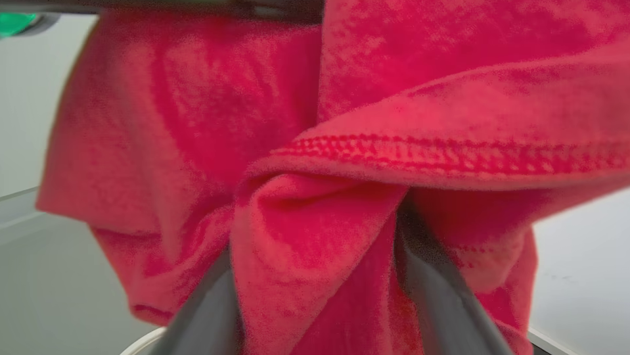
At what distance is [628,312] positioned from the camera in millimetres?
501

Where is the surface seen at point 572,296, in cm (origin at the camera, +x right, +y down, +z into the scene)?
(48.2, 22.4, 55.4)

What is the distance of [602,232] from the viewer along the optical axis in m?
0.493

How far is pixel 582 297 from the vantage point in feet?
1.782

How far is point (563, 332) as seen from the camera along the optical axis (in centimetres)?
58.2

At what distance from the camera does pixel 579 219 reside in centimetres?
50.6

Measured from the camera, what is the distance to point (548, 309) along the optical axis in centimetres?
59.1

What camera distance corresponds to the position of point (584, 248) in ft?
1.699

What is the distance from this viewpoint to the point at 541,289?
0.583 meters

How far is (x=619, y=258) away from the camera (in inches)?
19.20
